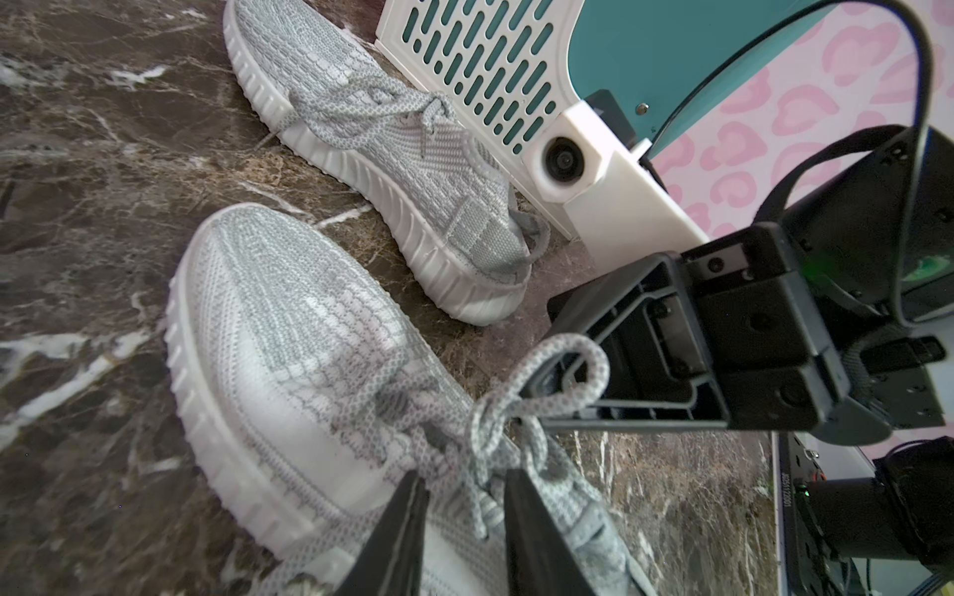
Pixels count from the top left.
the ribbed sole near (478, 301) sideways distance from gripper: 0.3 inches right
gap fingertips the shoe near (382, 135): 6.5 inches
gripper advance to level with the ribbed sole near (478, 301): 4.4 inches
